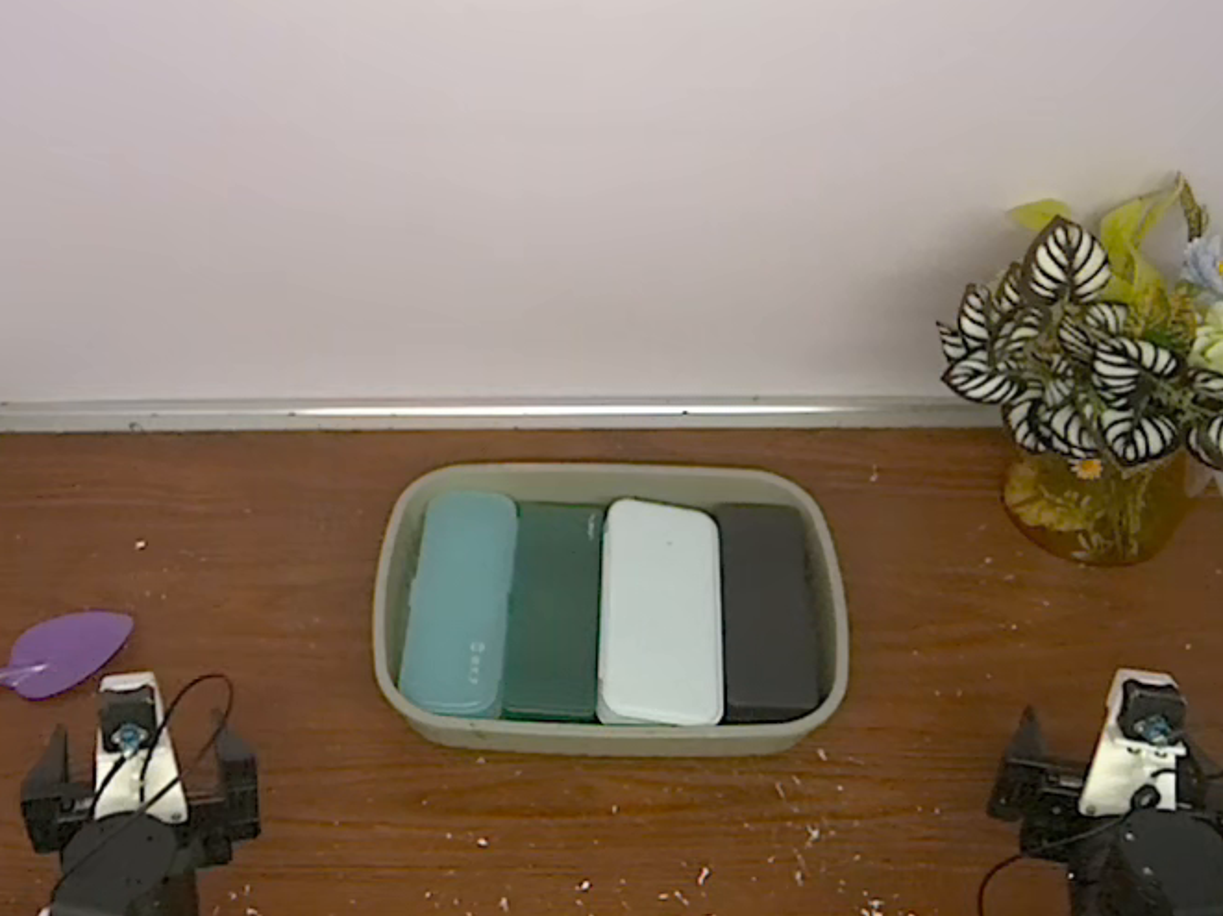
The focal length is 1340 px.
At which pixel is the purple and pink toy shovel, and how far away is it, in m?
(61, 650), 1.078 m
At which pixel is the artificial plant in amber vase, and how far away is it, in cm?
(1124, 354), 88.8 cm
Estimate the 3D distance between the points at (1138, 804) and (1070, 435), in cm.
25.8
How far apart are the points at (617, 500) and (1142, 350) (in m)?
0.399
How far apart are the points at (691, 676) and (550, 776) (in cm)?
12.8
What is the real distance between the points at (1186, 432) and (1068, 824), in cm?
29.0
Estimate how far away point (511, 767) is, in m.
1.003
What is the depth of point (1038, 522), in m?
1.132
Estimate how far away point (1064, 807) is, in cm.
82.9
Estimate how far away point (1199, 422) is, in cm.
91.3
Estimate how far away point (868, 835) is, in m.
0.967
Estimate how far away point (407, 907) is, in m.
0.944
